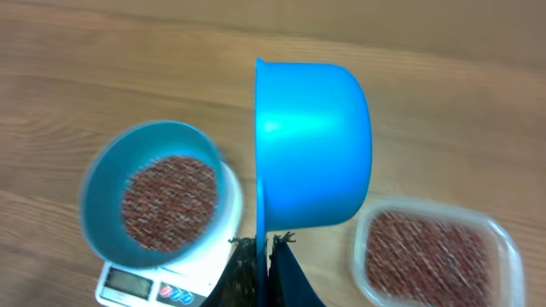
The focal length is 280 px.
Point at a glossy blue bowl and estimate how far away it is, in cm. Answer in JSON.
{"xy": [159, 139], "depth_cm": 35.3}
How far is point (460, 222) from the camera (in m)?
0.310
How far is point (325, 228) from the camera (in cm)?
36.9
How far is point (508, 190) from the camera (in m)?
0.365
